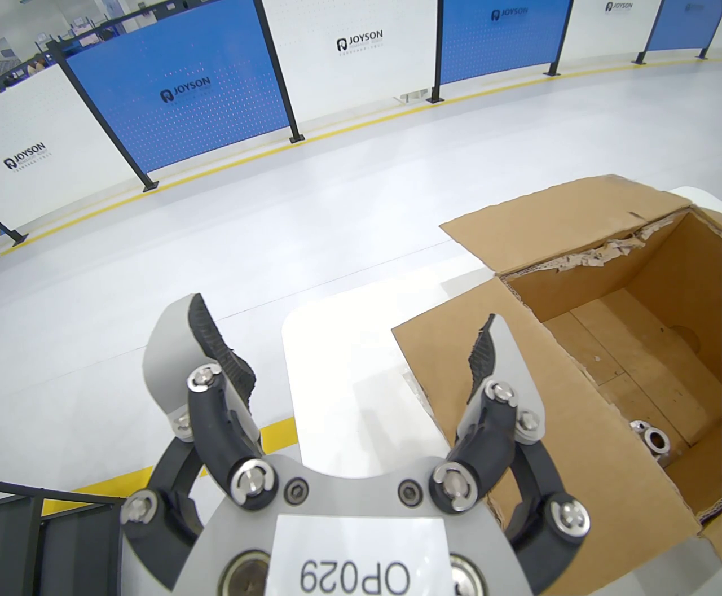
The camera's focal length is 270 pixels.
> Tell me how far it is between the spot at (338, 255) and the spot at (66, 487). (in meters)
1.53
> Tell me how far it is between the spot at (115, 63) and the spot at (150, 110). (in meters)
0.35
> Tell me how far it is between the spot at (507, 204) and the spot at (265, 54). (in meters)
2.60
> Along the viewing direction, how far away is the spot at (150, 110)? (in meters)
2.02
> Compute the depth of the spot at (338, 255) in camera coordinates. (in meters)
1.48
